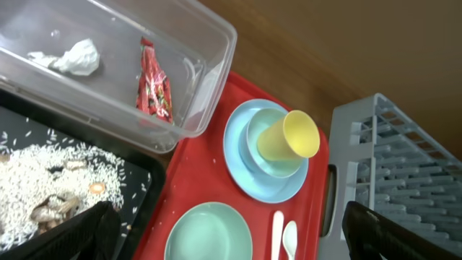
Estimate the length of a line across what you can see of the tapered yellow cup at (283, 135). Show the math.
Real span ≈ 9.8 cm
Opposite edges: (258, 138), (318, 133)
Span in the image = √((318 - 258)² + (138 - 133)²) = 60 px
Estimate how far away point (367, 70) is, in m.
0.596
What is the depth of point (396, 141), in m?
0.589
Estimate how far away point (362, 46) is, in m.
0.544
